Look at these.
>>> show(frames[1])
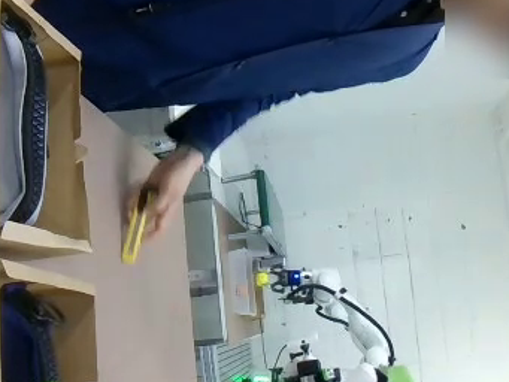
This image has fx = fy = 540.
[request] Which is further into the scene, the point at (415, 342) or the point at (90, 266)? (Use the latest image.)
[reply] The point at (415, 342)
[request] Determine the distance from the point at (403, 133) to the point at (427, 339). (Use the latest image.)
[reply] 1.47m
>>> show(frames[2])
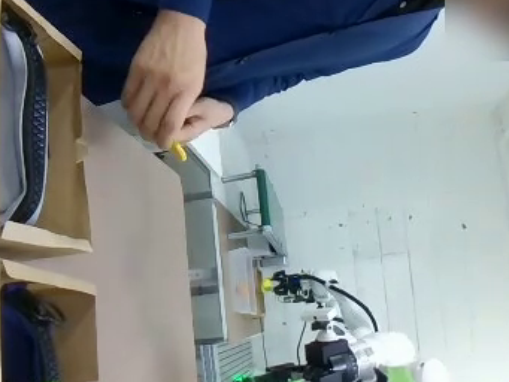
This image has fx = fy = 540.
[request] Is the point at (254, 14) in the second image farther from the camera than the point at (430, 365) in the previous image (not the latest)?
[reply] No
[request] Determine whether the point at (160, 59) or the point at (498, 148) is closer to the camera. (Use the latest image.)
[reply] The point at (160, 59)
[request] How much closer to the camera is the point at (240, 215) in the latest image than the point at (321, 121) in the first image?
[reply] 1.54m
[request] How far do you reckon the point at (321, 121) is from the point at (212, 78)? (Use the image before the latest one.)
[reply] 3.18m
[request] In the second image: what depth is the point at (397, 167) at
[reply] 3.79m
